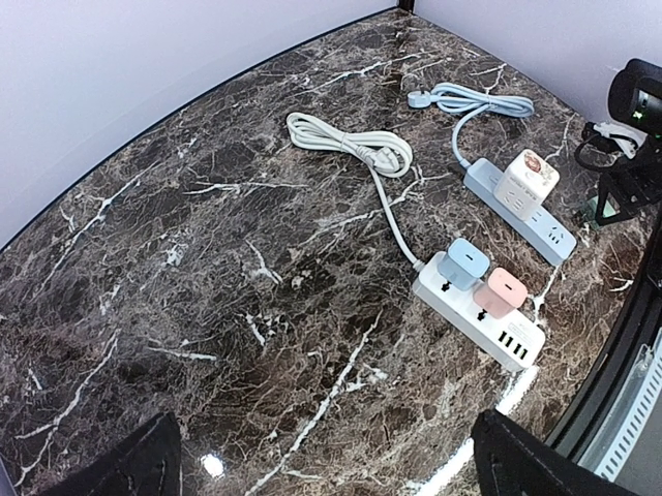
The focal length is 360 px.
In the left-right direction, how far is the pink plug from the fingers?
165mm right
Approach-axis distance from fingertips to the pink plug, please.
198mm
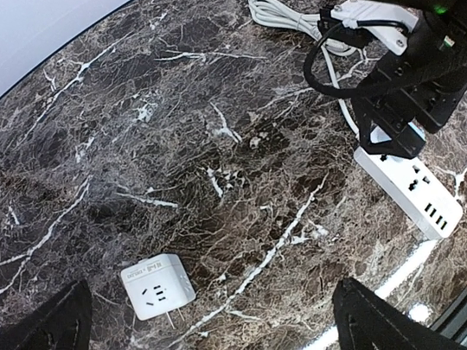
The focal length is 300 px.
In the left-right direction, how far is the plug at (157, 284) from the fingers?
54mm left
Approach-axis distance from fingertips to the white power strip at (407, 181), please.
183mm
